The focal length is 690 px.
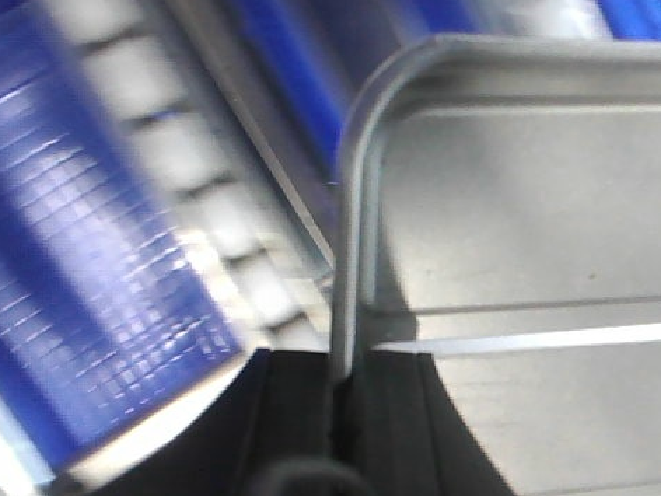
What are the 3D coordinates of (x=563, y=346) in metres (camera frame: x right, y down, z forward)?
(0.052, 0.022, 0.154)

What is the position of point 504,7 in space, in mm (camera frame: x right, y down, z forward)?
(73, -102, 293)

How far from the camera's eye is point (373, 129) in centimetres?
12.3

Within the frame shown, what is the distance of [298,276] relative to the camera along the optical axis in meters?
0.302

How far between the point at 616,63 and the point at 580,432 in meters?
0.085

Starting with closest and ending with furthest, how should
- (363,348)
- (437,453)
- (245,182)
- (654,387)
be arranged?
(437,453) < (363,348) < (654,387) < (245,182)

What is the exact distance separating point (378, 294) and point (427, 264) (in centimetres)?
1.3

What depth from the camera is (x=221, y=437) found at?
0.087 meters

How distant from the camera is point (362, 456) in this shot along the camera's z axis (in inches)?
3.44

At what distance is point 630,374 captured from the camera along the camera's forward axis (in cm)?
16.0

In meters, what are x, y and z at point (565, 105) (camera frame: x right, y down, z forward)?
(0.047, -0.029, 0.139)

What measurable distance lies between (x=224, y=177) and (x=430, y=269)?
0.572ft

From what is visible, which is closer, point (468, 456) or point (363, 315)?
point (468, 456)

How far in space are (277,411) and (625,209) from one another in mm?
93

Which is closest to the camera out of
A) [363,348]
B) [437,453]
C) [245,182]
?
[437,453]

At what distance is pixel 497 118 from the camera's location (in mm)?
137

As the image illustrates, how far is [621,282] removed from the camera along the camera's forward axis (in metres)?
0.152

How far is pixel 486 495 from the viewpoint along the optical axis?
80 mm

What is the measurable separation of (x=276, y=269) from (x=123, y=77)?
108 millimetres

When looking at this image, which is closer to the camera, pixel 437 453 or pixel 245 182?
pixel 437 453

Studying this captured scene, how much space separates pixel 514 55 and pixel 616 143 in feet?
0.132

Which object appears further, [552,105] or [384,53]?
[384,53]

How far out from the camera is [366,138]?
0.400 feet
